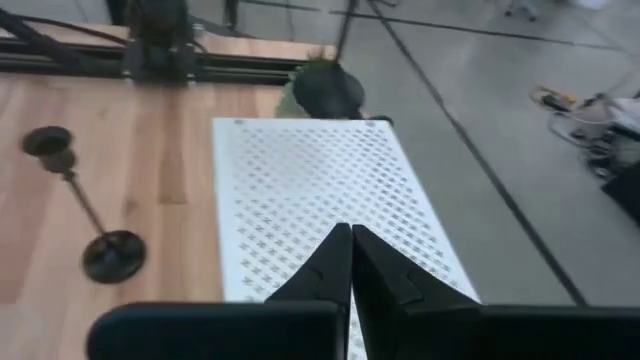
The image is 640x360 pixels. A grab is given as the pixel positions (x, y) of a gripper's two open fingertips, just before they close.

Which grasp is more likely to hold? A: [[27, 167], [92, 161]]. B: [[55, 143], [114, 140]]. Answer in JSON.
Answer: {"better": "A", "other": "slips"}

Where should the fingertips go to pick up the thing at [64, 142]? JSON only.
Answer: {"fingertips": [[20, 178], [97, 153]]}

